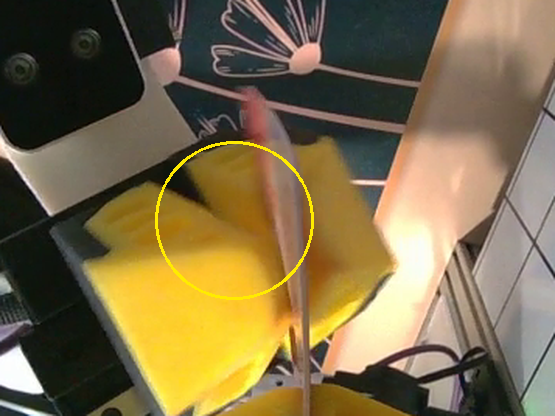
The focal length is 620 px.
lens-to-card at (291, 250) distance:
10.3 centimeters.
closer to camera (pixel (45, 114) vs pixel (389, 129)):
Pixel (45, 114).
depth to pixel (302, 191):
11.2 centimeters.
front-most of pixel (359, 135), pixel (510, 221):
Pixel (510, 221).
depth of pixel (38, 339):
16.3 centimeters.
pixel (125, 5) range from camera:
17.4 centimeters.
